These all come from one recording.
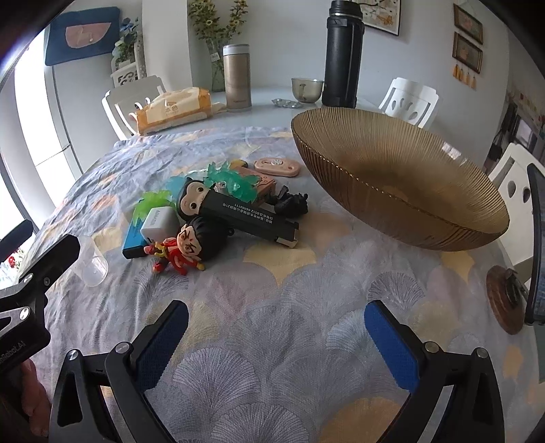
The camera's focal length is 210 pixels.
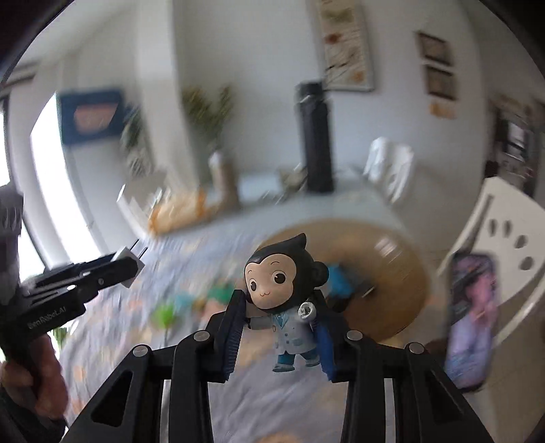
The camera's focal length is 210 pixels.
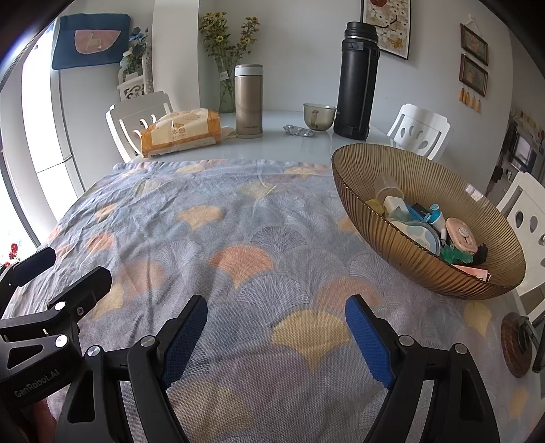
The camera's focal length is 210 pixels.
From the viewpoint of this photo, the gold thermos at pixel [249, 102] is 16.6 in away.
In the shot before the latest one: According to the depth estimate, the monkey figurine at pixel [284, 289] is 4.0 in from the camera.
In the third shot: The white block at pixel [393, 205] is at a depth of 8.6 in.
